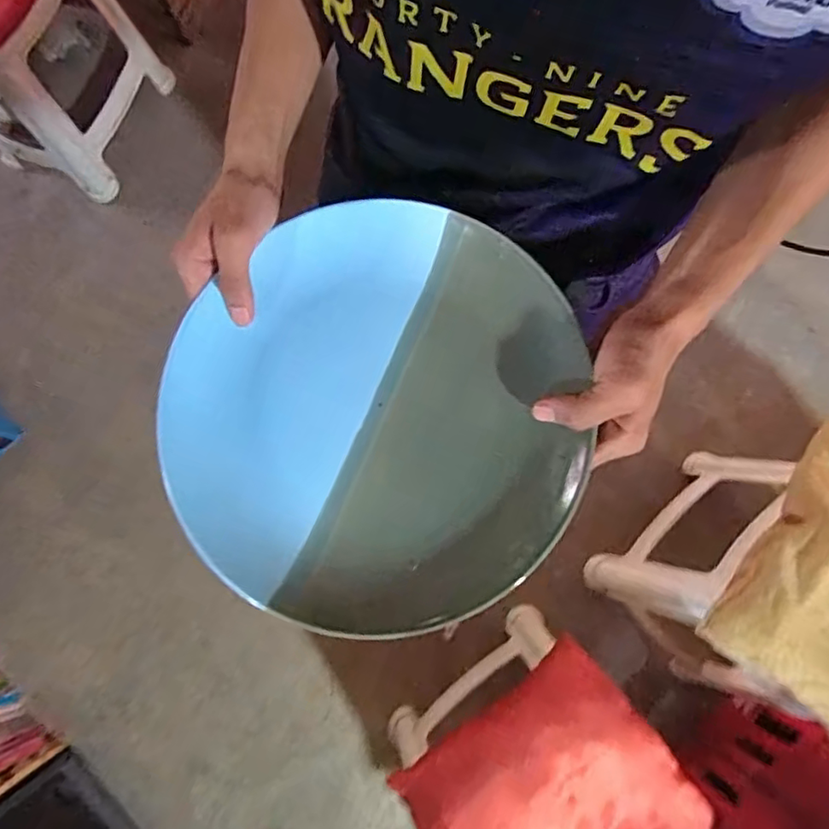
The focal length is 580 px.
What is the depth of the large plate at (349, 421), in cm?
37.1
